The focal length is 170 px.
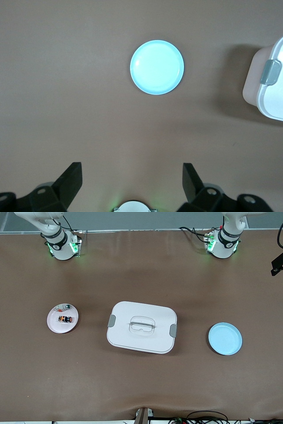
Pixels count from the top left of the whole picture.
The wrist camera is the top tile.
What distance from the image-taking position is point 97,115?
2.147 ft

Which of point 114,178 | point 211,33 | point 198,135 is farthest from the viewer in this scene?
point 114,178

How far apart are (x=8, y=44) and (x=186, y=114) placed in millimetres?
696

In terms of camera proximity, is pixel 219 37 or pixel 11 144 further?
pixel 11 144

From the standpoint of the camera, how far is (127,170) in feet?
2.276

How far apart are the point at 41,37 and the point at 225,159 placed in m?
0.828

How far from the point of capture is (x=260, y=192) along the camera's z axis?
0.689m

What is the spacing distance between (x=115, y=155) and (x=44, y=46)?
0.487 m

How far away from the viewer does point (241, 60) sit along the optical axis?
59.4cm

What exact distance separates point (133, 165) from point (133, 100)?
0.867ft

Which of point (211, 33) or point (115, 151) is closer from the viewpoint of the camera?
point (211, 33)

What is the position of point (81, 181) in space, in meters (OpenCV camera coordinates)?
(-0.055, 0.066, 0.153)

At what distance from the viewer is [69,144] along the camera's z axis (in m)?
0.683

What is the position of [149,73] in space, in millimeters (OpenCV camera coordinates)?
(24, -124, 608)

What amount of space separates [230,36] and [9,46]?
78.7 centimetres

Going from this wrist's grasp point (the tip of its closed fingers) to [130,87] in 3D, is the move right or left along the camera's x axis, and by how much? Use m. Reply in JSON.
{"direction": "left", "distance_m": 0.036}

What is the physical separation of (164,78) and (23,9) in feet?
1.789

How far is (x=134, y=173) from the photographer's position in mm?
695

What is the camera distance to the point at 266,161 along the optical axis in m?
0.661

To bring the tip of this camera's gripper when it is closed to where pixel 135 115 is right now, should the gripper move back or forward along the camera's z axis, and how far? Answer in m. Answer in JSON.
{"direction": "forward", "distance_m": 0.484}

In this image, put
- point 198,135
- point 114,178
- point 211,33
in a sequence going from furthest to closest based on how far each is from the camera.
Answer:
point 114,178 → point 198,135 → point 211,33

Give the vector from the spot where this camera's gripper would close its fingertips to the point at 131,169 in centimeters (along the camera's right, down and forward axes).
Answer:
(-3.6, 18.7, 52.8)

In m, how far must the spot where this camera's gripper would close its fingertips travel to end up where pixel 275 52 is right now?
0.497

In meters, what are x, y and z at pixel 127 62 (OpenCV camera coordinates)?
(-0.056, -0.164, 0.611)

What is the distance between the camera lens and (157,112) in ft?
2.107

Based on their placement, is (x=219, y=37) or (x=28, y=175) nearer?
(x=219, y=37)

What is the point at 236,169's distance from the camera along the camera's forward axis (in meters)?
0.674
